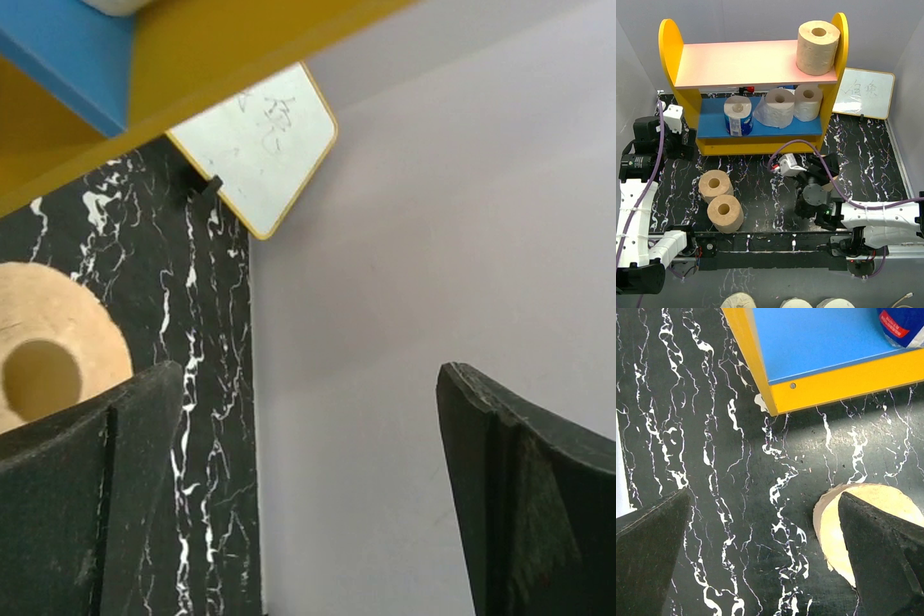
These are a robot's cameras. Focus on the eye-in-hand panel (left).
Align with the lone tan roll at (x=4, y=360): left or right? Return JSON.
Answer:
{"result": "left"}
